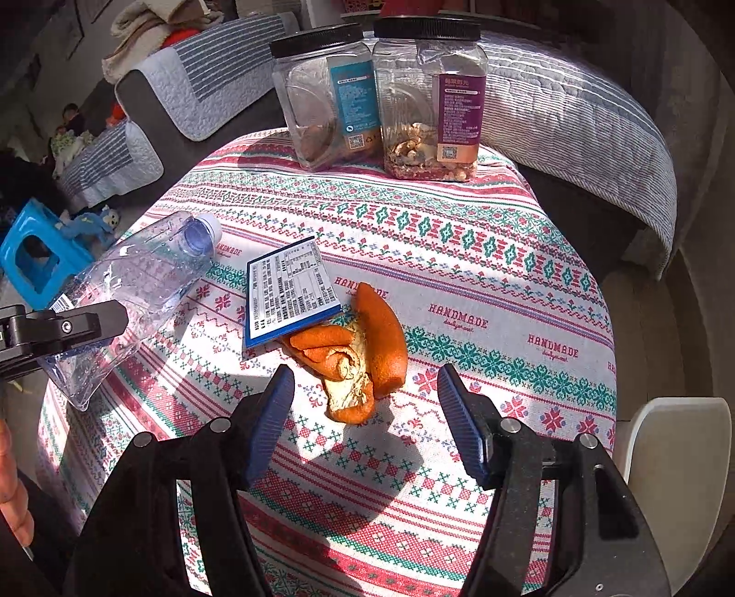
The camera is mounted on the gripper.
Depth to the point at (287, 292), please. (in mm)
163 millimetres
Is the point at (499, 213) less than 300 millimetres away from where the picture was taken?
yes
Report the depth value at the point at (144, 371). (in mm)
184 millimetres
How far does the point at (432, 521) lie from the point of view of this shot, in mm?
116 millimetres
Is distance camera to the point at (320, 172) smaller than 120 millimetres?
no
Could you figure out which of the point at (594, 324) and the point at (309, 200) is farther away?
the point at (309, 200)
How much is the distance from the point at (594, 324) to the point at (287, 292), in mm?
215 millimetres
